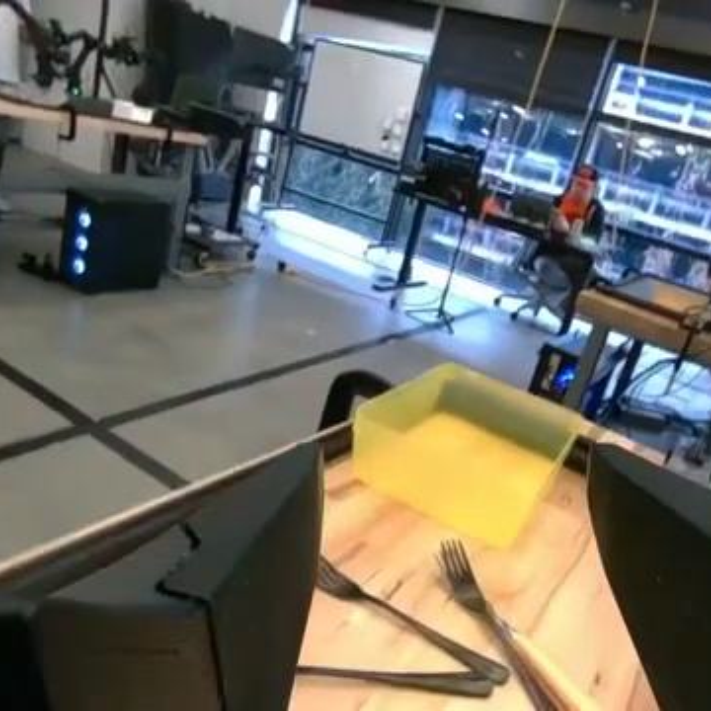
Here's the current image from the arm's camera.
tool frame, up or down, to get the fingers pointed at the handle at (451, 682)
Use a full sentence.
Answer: In the gripper's frame, pointing straight at the handle at (451, 682) requires the gripper to move down.
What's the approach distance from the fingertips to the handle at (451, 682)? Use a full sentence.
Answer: Along the tool axis, the handle at (451, 682) sits beyond the tool tip by 21.9 cm.
